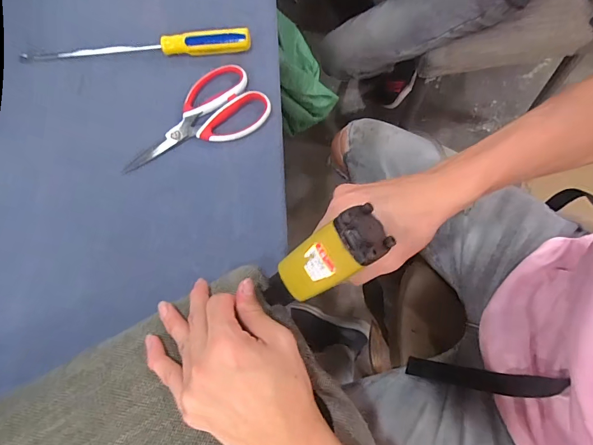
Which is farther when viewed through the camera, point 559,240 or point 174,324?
point 559,240

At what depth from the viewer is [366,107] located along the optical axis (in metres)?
1.329

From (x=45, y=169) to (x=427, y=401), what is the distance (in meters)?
0.535

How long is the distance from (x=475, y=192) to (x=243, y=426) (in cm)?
26.2

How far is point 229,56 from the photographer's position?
484 millimetres

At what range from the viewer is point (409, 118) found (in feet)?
4.426

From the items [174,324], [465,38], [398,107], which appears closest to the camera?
[174,324]

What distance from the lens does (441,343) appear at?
1.763ft

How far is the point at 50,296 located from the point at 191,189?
7.28 inches

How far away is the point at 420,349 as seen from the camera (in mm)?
544

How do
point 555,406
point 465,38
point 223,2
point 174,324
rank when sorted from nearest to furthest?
point 174,324 < point 555,406 < point 223,2 < point 465,38

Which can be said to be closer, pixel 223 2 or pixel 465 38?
pixel 223 2

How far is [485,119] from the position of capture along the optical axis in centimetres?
131.8

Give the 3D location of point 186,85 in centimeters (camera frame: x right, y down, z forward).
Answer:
(-14.2, -17.8, 48.0)

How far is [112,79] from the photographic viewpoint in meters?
0.466

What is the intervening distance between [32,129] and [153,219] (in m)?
0.195

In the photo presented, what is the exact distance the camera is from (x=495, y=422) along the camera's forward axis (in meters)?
0.412

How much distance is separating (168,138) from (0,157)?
20.4 centimetres

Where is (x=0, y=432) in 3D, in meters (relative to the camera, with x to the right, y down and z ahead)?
(-0.235, 0.166, 0.294)

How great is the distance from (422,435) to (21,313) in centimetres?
46.3

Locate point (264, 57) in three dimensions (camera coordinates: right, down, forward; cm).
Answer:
(-4.2, -21.7, 48.8)

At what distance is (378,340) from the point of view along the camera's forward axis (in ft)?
2.848

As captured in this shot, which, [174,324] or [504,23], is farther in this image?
[504,23]
